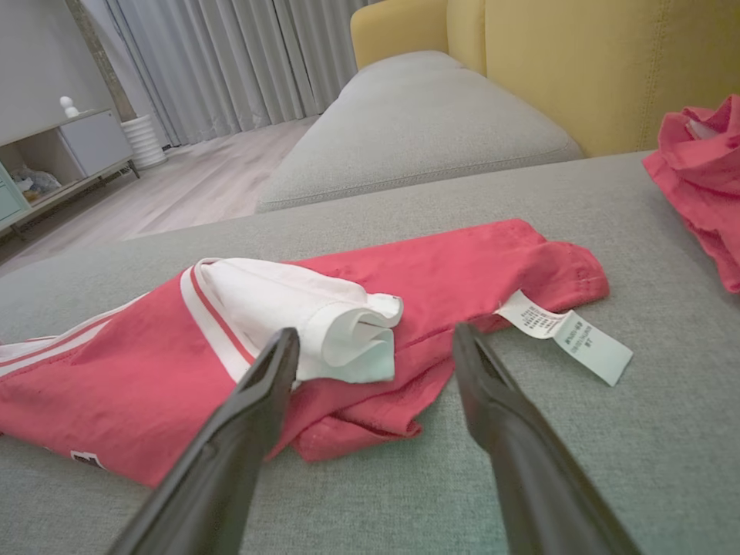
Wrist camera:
The spot at pixel (721,128) or the spot at pixel (229,497): which one is nearer the camera?
The spot at pixel (229,497)
Depth estimate for the spot at pixel (136,61), please. Answer in millimetres.
~3577 mm
I'm trying to tell which is farther from the camera, the spot at pixel (209,191) or the spot at pixel (375,509).
The spot at pixel (209,191)
nearer the camera? the spot at pixel (86,180) or the spot at pixel (501,151)
The spot at pixel (501,151)
how far the spot at pixel (209,191) from the spot at pixel (501,151)
Answer in millimetres.
~1942 mm
